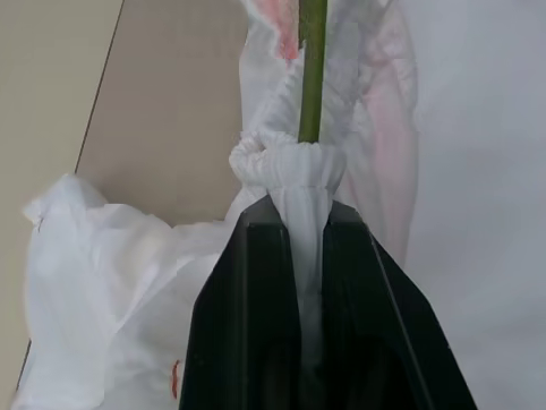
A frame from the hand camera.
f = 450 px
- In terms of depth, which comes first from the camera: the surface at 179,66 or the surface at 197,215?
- The surface at 197,215
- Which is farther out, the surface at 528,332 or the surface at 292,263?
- The surface at 528,332
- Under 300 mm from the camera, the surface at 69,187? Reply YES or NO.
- YES
